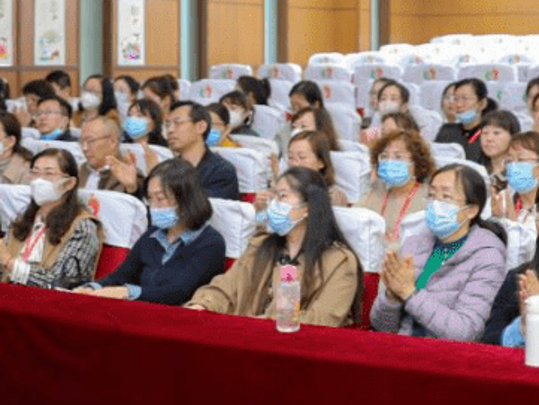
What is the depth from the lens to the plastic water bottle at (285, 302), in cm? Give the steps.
Opposite edges: (287, 264), (287, 332)
Real size parallel to the image plane ≈ 19.1 cm
Size in the image = 332 - 264 = 68 px
Focal length ≈ 1260 px
Distance = focal length * real size / size in the image = 1260 * 19.1 / 68 = 353.9 cm
